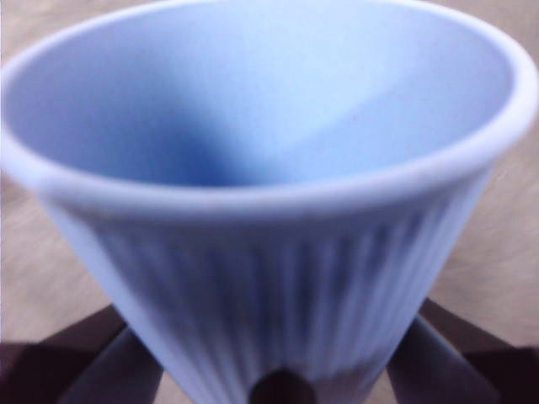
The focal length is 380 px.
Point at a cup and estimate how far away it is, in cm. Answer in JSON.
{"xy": [278, 211], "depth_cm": 4.8}
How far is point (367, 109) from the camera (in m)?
0.103
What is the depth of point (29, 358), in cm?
7.3
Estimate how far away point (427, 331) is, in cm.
9.9
